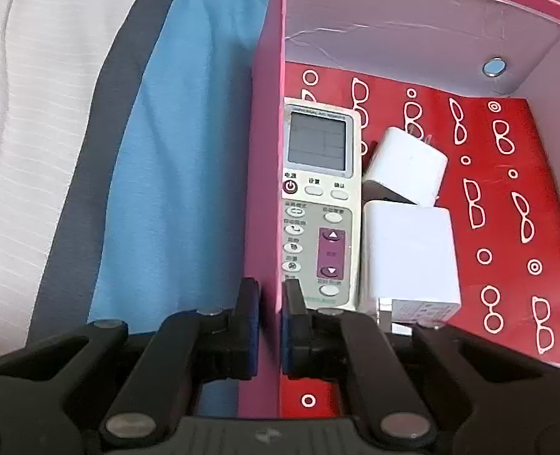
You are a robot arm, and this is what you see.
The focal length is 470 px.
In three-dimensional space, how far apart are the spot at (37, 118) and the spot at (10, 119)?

18 mm

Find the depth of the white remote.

242 mm

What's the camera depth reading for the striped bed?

I can't spot any striped bed.

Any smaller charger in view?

Yes

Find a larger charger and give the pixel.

(409, 258)

